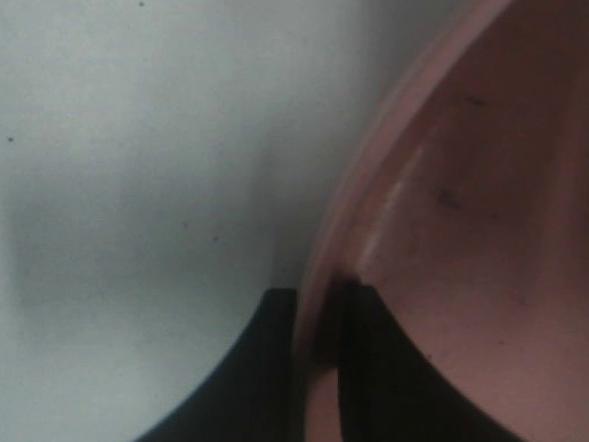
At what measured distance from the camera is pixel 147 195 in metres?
0.12

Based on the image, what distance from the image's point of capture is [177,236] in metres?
0.12

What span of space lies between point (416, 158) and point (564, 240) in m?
0.04

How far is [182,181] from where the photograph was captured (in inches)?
4.56

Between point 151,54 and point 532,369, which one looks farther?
point 532,369

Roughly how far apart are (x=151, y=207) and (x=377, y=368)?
0.189 feet

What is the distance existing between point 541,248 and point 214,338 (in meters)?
0.07

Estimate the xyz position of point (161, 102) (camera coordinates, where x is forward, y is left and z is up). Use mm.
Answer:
(110, 26, 23)

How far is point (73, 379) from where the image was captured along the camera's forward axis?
0.430 ft

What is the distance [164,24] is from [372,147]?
0.04 m

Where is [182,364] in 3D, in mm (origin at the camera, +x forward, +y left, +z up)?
(132, 25, -32)

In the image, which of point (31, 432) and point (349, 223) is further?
point (31, 432)

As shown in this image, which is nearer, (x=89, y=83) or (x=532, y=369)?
(x=89, y=83)

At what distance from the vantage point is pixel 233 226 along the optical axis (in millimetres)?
120

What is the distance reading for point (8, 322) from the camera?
0.12 meters

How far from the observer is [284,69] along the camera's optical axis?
0.357ft

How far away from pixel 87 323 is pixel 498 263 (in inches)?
3.50

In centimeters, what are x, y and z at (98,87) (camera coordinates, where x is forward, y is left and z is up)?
(10.8, 3.7, 2.5)

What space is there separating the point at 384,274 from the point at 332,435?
0.127ft

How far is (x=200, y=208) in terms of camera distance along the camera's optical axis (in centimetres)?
11.8

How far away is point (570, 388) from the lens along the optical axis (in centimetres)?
13.4
